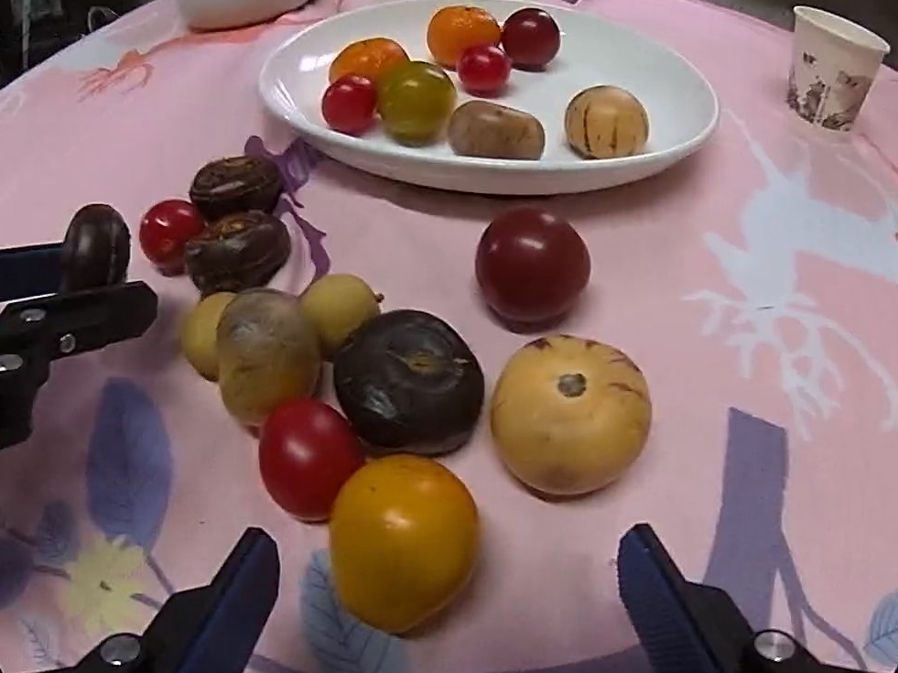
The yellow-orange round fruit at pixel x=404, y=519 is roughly three centimetres across.
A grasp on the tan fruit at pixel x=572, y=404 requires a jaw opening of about four centimetres.
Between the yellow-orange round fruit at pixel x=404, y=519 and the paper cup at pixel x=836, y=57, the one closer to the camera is the yellow-orange round fruit.
